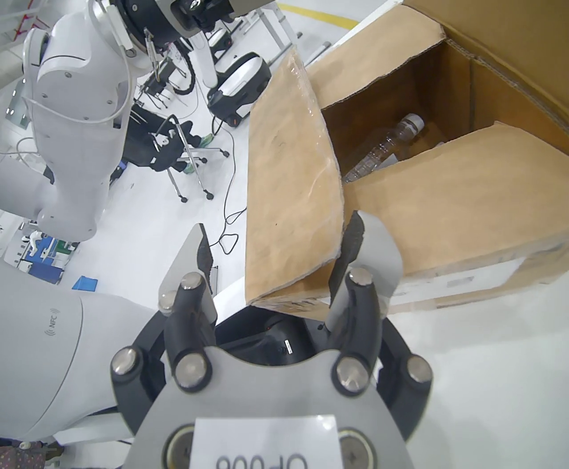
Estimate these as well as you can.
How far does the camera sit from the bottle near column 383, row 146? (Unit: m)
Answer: Estimated at 0.29 metres.
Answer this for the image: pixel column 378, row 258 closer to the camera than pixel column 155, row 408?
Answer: no
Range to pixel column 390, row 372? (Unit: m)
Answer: Pixel column 390, row 372 sits about 0.07 metres away.
